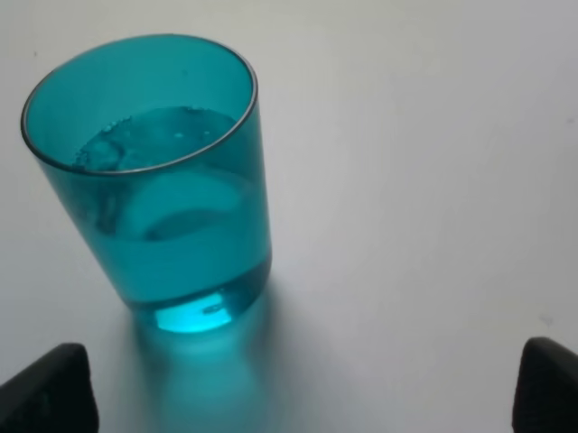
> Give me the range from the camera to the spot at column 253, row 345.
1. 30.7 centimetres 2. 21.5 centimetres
2
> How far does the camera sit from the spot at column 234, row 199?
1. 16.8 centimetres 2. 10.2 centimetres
1
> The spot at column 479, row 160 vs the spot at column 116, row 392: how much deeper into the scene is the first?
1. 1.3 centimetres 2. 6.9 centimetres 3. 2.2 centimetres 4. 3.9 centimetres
2
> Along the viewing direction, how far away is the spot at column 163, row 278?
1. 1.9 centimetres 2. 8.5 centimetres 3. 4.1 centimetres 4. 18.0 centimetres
4
